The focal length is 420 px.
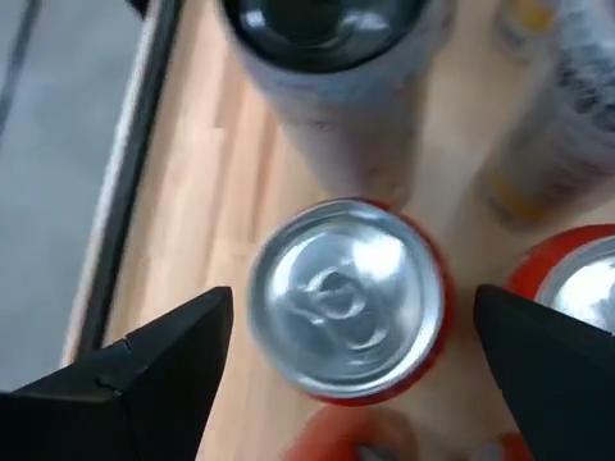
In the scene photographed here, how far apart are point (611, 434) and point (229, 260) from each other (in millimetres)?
371

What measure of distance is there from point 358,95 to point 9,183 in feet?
6.146

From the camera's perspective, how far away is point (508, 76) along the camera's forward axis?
240mm

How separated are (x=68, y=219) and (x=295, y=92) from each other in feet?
5.346

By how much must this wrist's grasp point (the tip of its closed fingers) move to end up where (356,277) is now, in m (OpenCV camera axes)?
(0.000, -0.007, 0.007)

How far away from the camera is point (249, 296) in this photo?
12.3cm

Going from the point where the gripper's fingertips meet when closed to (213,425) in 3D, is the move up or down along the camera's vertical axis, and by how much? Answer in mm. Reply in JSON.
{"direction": "down", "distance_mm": 162}

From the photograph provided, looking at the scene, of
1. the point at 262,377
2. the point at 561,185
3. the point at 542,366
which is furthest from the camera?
the point at 262,377

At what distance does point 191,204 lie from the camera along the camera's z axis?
43.3 centimetres

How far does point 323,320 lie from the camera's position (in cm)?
11.5

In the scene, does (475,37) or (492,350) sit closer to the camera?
(492,350)

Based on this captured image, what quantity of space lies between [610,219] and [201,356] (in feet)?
1.246

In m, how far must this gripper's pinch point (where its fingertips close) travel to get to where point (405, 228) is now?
0.025

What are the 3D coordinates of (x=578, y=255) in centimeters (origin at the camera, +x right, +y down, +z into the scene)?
(7.2, 0.7, 10.7)

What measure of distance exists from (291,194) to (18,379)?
4.897 ft

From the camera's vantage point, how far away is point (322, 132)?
124mm

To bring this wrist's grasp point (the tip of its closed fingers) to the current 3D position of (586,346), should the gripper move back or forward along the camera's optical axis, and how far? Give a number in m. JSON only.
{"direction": "back", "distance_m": 0.040}

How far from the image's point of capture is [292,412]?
372 millimetres

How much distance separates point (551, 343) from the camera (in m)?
0.075

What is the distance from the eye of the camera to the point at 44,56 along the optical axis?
65.77 inches

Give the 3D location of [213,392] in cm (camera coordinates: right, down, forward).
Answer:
(-2.1, 3.6, 9.2)

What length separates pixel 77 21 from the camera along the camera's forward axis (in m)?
1.666

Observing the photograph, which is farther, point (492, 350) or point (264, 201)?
point (264, 201)

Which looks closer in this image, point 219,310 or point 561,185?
point 219,310

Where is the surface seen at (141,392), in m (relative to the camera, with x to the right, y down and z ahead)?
(-0.025, 0.024, 0.063)

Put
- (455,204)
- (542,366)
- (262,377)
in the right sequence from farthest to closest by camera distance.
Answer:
(262,377) > (455,204) > (542,366)

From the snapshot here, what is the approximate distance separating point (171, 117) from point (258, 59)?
39.4cm
